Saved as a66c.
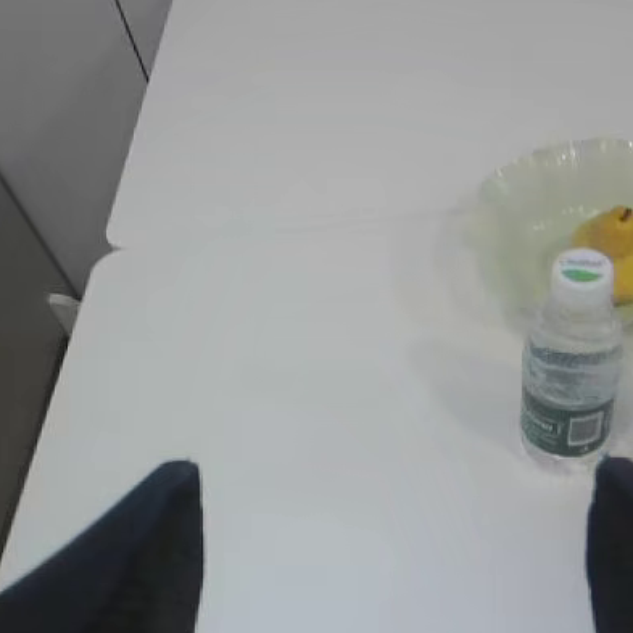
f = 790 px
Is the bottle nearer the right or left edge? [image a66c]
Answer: Right.
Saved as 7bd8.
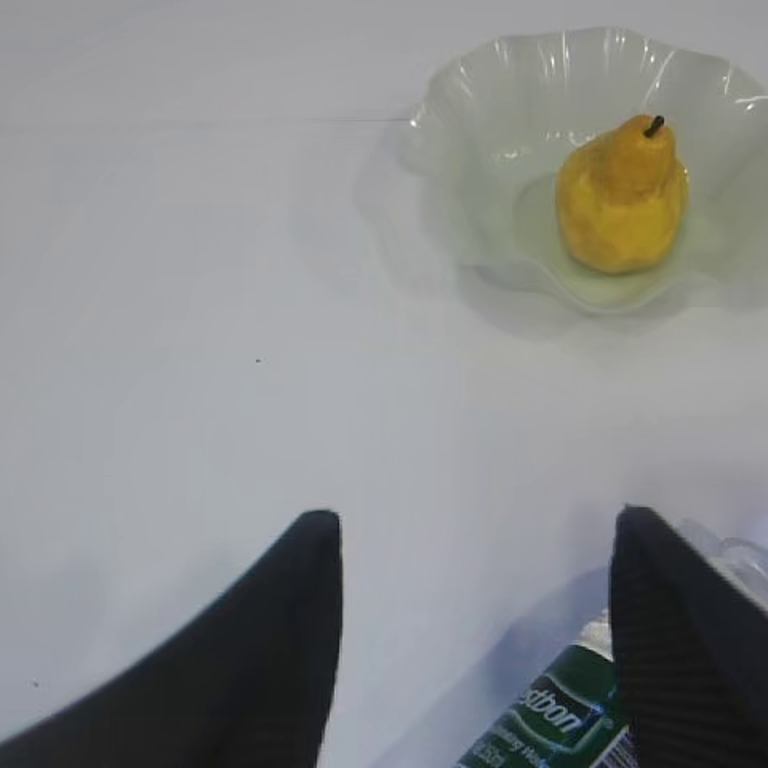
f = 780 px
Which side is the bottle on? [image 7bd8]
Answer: Right.
